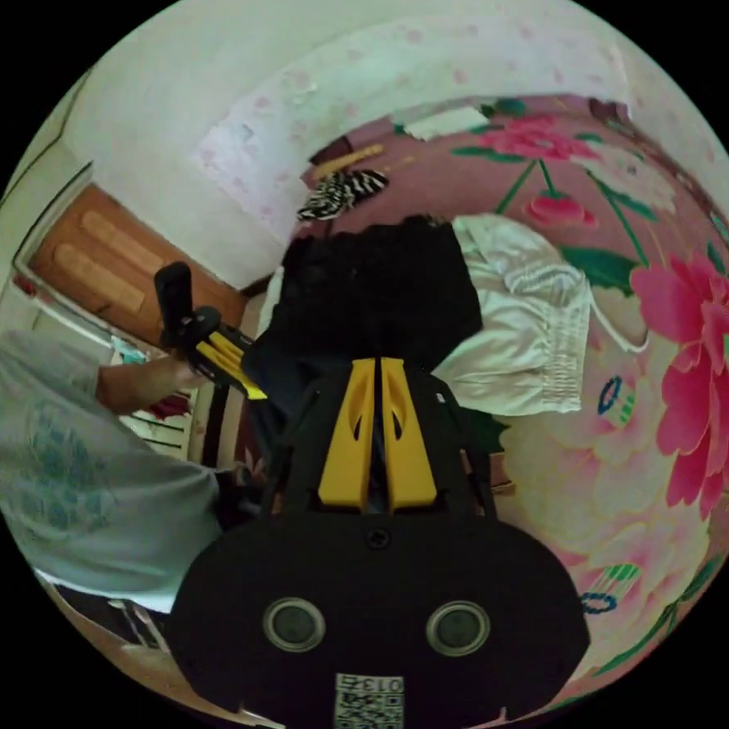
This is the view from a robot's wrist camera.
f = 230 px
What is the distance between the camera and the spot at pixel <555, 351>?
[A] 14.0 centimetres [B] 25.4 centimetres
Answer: B
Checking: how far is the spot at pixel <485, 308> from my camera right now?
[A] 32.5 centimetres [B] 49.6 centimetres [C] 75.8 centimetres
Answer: A
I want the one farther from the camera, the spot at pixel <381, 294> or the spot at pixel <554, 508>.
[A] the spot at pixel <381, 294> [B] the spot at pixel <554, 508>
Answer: A
